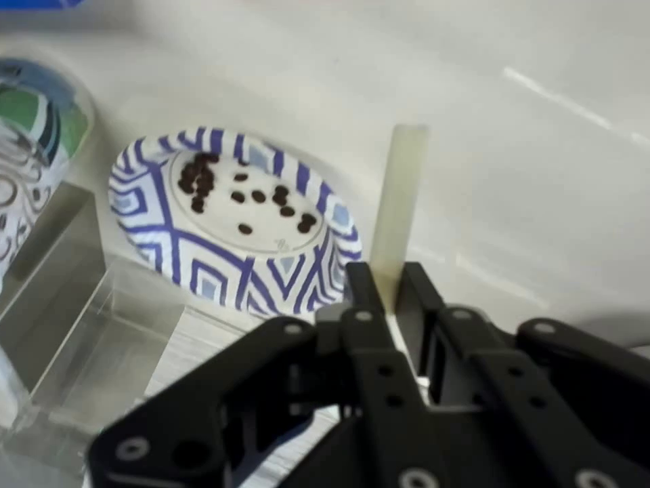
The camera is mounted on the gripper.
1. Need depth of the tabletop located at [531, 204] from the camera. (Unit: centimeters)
26.7 centimeters
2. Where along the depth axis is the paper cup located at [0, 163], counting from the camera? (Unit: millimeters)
217 millimeters
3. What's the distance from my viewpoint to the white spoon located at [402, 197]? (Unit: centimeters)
16.4 centimeters
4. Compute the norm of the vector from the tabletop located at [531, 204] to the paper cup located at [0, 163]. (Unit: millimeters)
260 millimeters
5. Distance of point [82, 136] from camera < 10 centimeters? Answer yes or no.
no
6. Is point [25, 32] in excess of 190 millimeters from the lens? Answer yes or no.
yes
